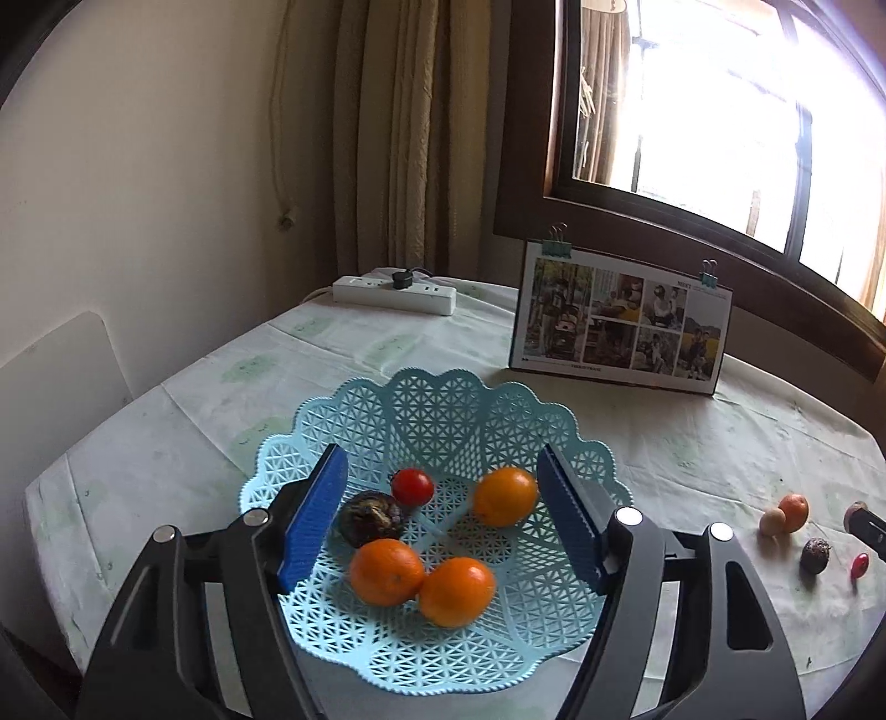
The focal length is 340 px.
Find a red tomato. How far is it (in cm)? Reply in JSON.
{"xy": [413, 486], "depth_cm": 20.2}
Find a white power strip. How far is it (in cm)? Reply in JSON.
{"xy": [394, 293], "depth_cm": 47.8}
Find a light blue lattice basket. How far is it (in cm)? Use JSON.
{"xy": [444, 411], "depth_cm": 25.6}
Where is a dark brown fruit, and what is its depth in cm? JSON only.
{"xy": [371, 519], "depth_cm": 17.5}
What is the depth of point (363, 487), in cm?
22.0
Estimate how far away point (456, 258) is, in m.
0.771
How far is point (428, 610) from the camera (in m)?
0.132
